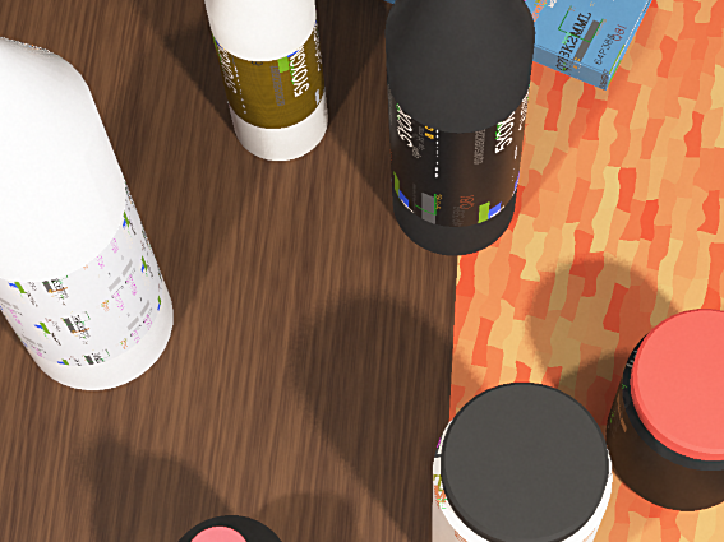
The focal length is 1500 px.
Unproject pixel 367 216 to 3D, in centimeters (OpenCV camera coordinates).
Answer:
(0.3, -3.4, 92.1)

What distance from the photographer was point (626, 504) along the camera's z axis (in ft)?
2.755

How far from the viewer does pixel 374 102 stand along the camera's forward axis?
95.5 cm

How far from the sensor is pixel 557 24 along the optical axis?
95.2 cm

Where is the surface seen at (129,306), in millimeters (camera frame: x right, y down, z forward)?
(-125, 19, 811)

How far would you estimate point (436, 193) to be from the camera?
2.746ft

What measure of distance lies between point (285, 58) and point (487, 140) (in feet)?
0.429

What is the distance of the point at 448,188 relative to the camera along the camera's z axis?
0.828 m

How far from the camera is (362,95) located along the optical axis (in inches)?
37.69

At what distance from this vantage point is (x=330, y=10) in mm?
985

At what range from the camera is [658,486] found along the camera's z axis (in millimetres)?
805

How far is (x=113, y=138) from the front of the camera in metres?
0.951

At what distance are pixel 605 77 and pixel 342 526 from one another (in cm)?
32.7

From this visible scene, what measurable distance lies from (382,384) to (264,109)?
6.93 inches

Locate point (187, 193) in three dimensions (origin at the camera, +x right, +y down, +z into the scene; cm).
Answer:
(-10.8, -4.8, 93.3)

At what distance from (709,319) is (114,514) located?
1.141ft
